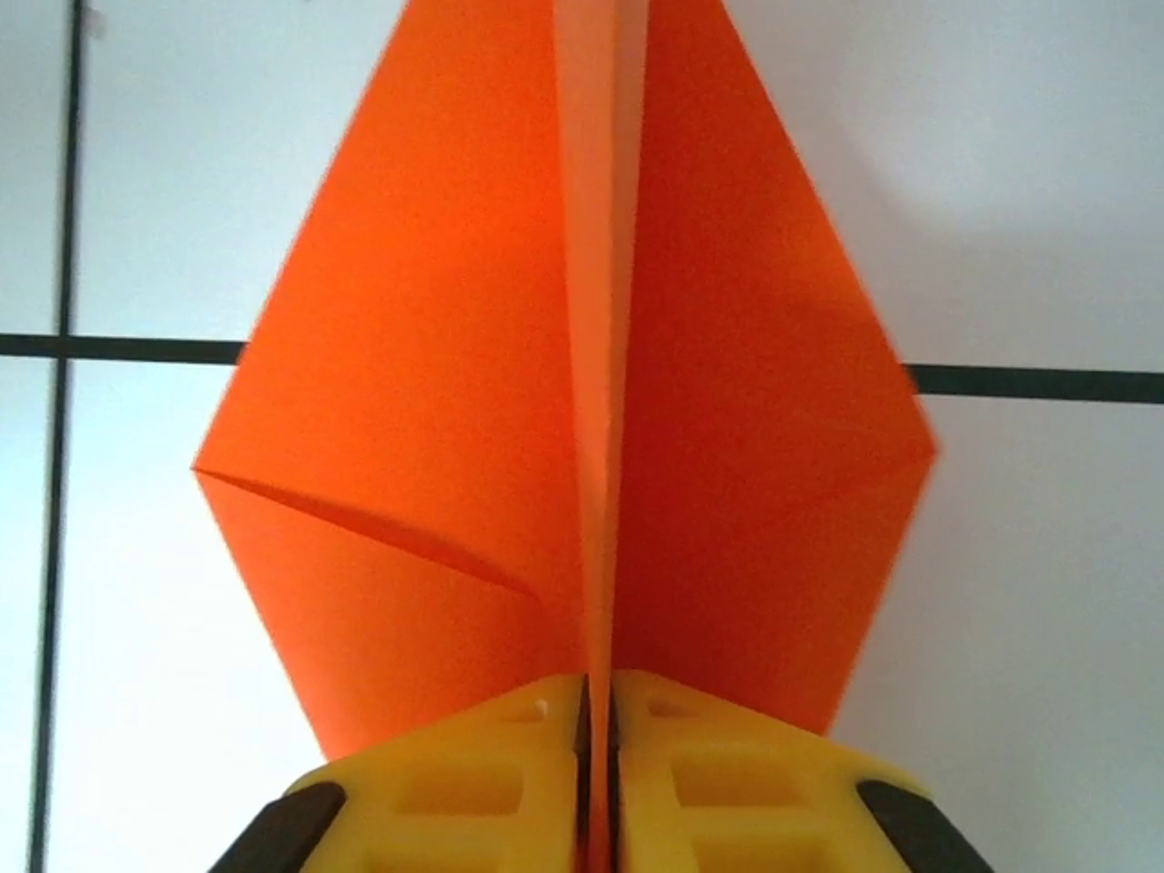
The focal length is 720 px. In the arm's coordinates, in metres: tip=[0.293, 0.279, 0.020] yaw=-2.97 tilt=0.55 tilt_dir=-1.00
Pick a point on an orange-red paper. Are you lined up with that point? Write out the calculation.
Orange-red paper: pixel (568, 410)
Spot straight below the gripper: (615, 683)
Gap right in the picture ≈ -0.004 m
Gap up in the picture ≈ 0.039 m
Picture right, in the arm's axes = (cos(yaw), sin(yaw)) = (cos(-2.97), sin(-2.97)) = (-0.985, -0.171)
Picture up, in the arm's axes = (-sin(yaw), cos(yaw)) = (0.171, -0.985)
Move = gap right · picture right + gap up · picture up = -0.004 · (-0.985, -0.171) + 0.039 · (0.171, -0.985) = (0.011, -0.038) m
New position = tip + move = (0.293, 0.279) + (0.011, -0.038) = (0.304, 0.241) m
Distance to move = √(0.011² + (-0.038)²) = 0.040 m
Lined up (within 0.02 m)? 0.040 ≥ 0.02, so no
